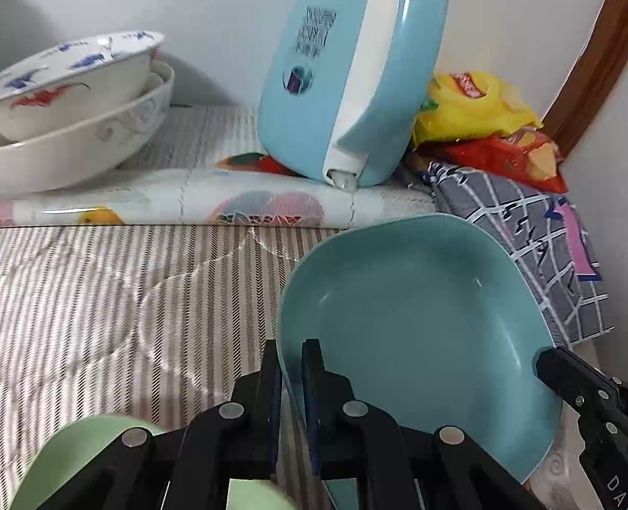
1. What depth does the camera see the point at <284, 497> at, in mm? Number only.
109
2. Quick one: depth of the point at <214, 100>, in mm? Number only.
329
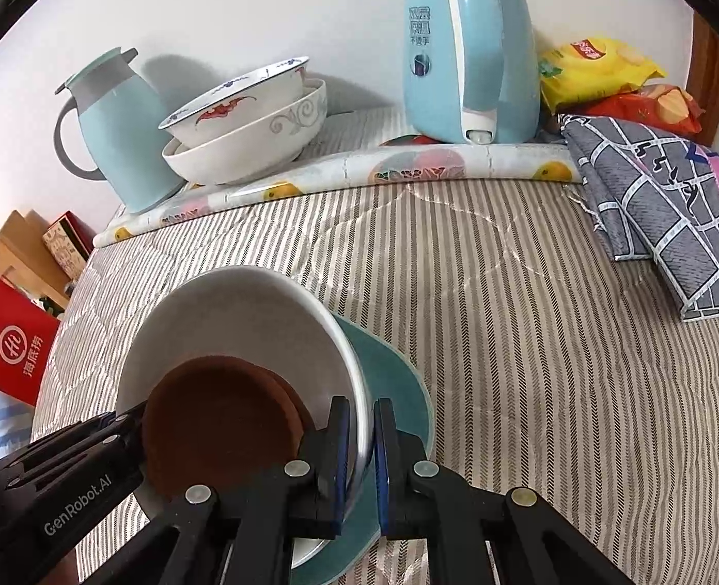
3. What depth does the camera see the point at <568, 433> at, in mm? Number only.
138
4. Quick one: depth of the point at <395, 215>, in mm? Number only.
254
